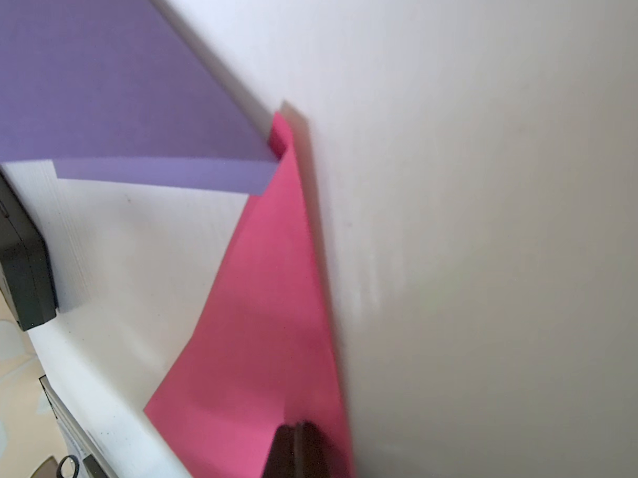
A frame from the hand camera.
In which direction and by how much should the end effector translate sideways to align with the pink paper sheet at (261, 318) in inches? Use a full sentence.
Answer: The lateral offset of the pink paper sheet at (261, 318) from the gripper fingertips is 0.3 in left.
Looking down the gripper's axis, how far ahead of the tips is the pink paper sheet at (261, 318) in inches? Use a full sentence.
Answer: Depth-wise, along the approach, the pink paper sheet at (261, 318) lies in front of the fingers by 0.3 in.
